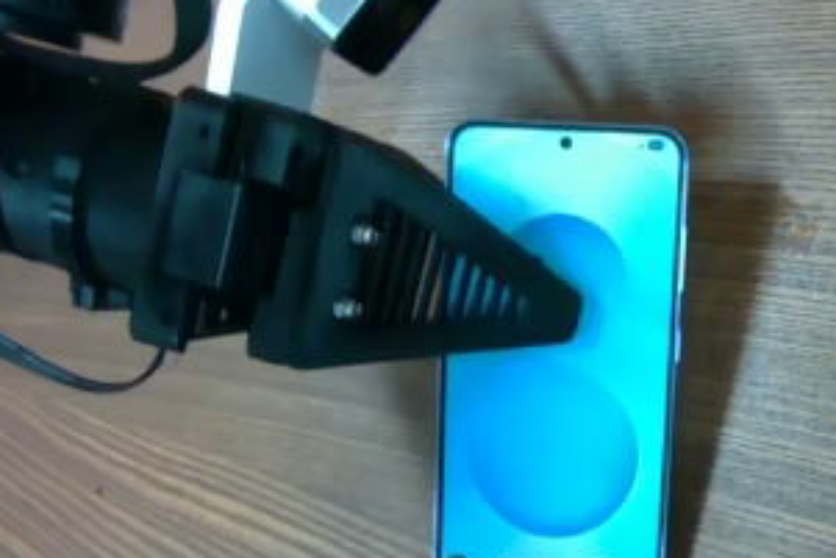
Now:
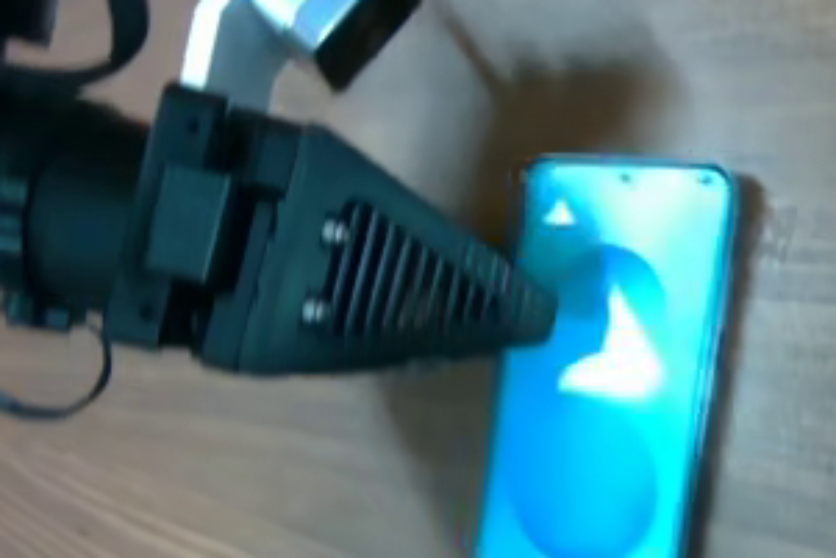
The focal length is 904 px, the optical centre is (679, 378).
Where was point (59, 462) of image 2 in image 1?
[80, 422]
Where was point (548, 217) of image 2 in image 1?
moved
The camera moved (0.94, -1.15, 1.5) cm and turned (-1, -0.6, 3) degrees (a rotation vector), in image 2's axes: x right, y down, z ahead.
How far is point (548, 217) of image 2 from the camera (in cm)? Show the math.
In image 1: it moved, so can't triangulate
Depth by eye ~ 27.2 cm
